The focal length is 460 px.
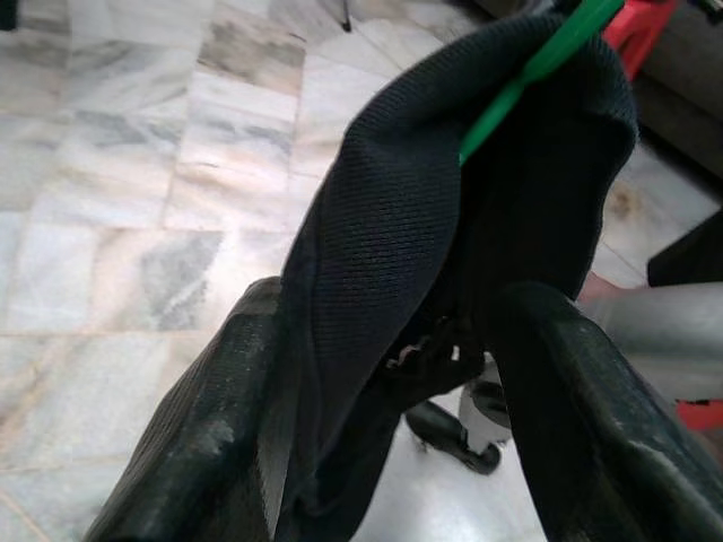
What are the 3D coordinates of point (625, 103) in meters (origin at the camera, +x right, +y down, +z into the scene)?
(0.051, -0.033, 0.090)

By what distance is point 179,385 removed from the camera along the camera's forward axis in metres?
0.06

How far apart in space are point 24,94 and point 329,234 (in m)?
1.32

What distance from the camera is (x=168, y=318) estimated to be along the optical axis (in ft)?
2.79

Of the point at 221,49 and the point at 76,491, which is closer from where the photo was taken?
the point at 76,491

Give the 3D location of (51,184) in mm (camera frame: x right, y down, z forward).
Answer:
(-661, -182, 948)

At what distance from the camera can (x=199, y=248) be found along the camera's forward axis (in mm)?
939

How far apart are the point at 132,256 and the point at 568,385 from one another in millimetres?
973

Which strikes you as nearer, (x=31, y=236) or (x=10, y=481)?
(x=10, y=481)

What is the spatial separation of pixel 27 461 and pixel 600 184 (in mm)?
871

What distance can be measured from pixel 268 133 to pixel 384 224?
1.14m

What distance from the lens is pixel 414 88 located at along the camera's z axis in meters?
0.08

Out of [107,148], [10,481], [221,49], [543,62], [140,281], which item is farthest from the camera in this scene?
[221,49]

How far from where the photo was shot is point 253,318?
0.08 m

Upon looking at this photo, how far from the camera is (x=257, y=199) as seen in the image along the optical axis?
103.2 centimetres

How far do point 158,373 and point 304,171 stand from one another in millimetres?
564

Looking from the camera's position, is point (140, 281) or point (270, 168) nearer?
point (140, 281)

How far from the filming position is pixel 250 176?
1.06 metres

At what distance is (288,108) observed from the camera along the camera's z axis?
120.7 cm

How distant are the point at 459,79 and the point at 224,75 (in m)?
1.31

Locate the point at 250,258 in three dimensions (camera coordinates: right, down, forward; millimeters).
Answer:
(-243, -28, 952)

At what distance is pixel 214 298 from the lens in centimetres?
88.8

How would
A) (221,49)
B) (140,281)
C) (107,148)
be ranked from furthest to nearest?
(221,49)
(107,148)
(140,281)
